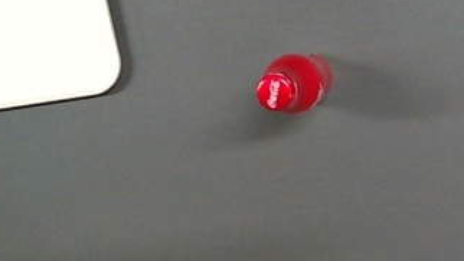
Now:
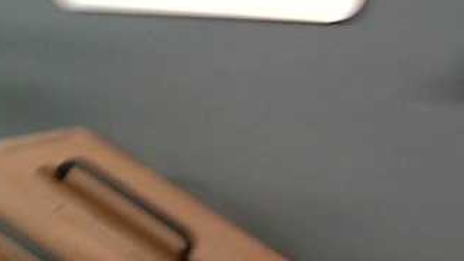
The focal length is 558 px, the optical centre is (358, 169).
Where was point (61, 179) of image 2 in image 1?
out of view
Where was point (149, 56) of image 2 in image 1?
out of view
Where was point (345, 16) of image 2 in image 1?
[112, 83]
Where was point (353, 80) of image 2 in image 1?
[137, 145]
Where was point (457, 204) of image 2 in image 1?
[275, 242]
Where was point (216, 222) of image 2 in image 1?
out of view
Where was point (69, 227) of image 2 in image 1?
out of view
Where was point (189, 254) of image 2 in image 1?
out of view
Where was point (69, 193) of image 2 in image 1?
out of view
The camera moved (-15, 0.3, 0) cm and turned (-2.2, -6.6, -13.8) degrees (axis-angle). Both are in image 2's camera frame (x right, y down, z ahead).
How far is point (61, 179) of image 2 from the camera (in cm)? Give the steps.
In image 1: out of view, so can't triangulate
Depth by eye ≈ 58.9 cm
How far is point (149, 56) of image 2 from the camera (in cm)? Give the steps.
In image 1: out of view, so can't triangulate
Depth by eye ≈ 66.8 cm
